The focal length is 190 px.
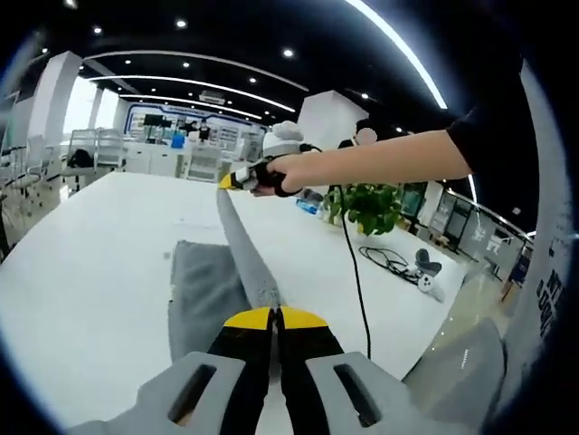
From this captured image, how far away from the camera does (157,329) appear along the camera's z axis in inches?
7.72

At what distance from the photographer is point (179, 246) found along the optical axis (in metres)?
0.401

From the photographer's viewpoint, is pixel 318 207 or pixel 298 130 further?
pixel 318 207

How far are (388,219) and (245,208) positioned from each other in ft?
2.002

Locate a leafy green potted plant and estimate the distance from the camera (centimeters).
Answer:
[373, 202], 73.9 centimeters

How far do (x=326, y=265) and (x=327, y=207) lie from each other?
18.44 inches

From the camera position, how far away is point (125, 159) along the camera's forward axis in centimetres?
190.0

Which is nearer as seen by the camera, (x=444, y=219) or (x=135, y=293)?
(x=135, y=293)

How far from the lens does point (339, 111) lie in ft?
10.246

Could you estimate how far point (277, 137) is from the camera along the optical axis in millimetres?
328

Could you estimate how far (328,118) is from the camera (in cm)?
308.5

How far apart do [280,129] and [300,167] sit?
0.098 metres

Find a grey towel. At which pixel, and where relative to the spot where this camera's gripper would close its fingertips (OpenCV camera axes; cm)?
(213,290), offset (-12.4, 7.7, 19.2)

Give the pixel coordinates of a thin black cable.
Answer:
[357,281]

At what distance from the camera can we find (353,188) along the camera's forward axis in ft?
2.765

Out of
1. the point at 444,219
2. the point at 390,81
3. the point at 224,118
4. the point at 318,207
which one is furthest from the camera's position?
the point at 224,118

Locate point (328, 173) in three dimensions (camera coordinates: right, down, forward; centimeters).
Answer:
(6.5, -6.6, 26.0)

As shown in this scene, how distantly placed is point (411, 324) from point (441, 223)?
640.5 centimetres

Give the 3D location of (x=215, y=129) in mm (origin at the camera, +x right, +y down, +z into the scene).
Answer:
(-2237, -3033, 5618)

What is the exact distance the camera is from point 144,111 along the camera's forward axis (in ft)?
14.980
